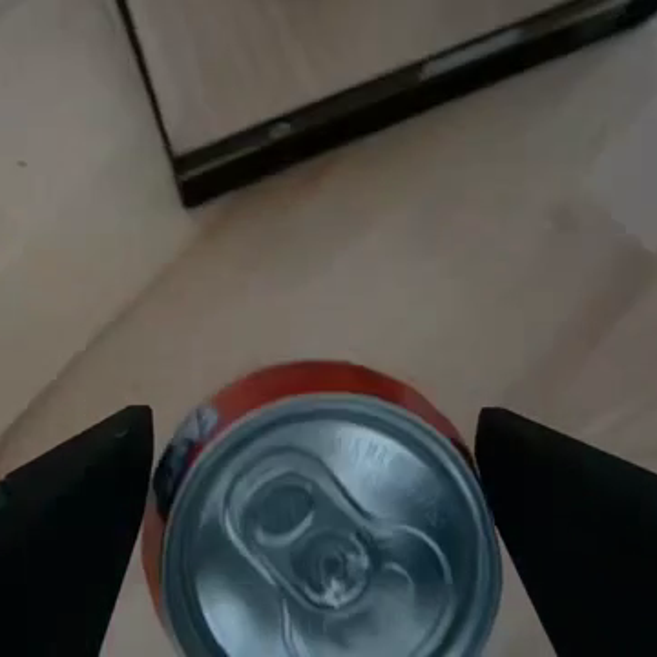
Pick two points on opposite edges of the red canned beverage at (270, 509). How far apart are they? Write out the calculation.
Physical span ≈ 5.6 cm
Edge pixels: (150, 509), (486, 509)
Apparent span = 486 - 150 = 336 px
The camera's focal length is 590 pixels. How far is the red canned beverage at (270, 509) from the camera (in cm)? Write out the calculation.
Distance from the camera = focal length * physical span / apparent span = 590 * 5.6 / 336 = 9.8 cm
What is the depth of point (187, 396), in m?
0.214
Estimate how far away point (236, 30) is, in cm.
18.4
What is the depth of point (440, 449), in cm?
9.7
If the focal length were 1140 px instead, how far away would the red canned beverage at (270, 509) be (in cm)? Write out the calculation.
Distance from the camera = focal length * physical span / apparent span = 1140 * 5.6 / 336 = 19.0 cm
